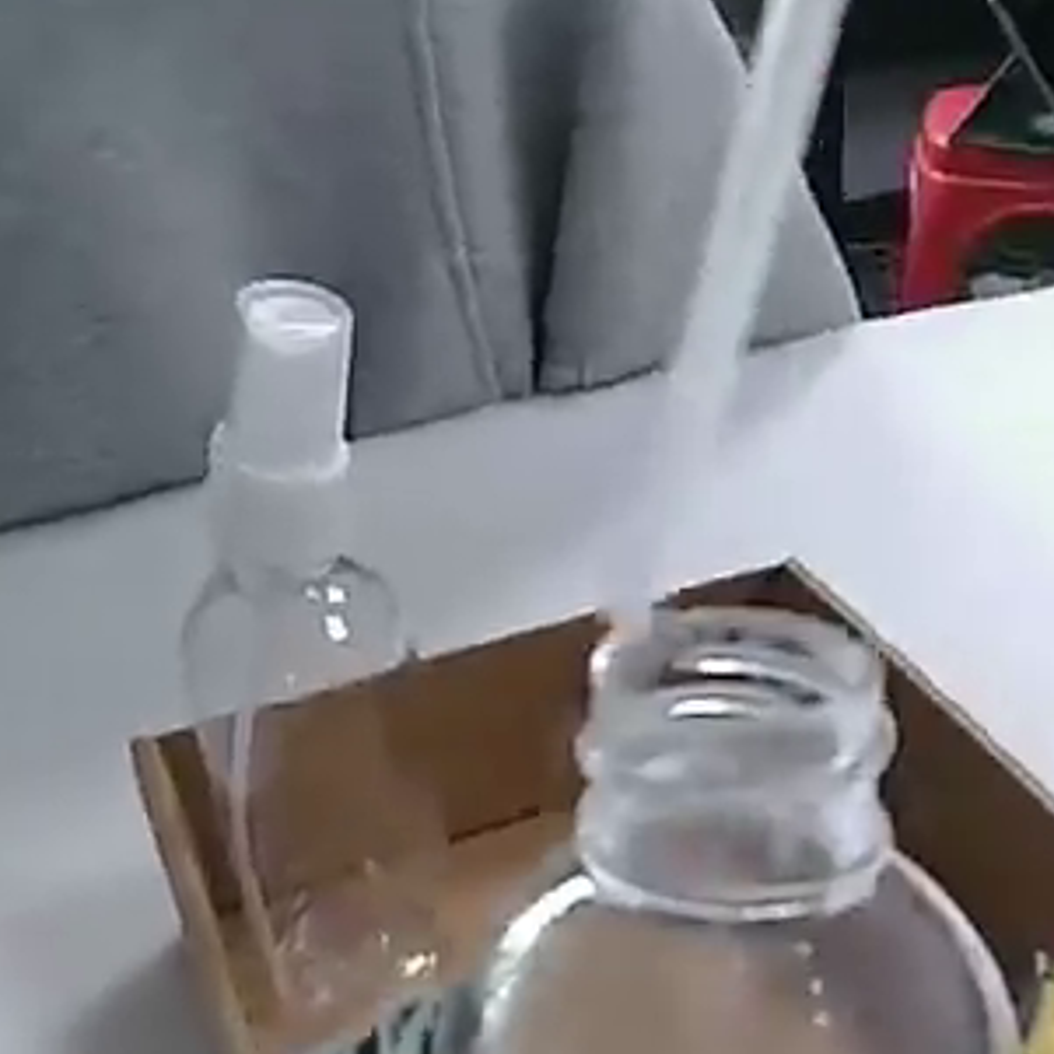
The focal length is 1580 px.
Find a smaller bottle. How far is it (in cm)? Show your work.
Pixel: (281, 541)
Endpoints: (188, 674), (409, 634)
Apparent size = sqrt((409 - 188)^2 + (674 - 634)^2) = 225 px
Actual size: about 4.0 cm
Distance = focal length * actual size / apparent size = 1580 * 4.0 / 225 = 28.1 cm
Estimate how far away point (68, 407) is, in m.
0.460
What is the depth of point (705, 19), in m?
0.476
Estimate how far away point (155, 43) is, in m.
0.402
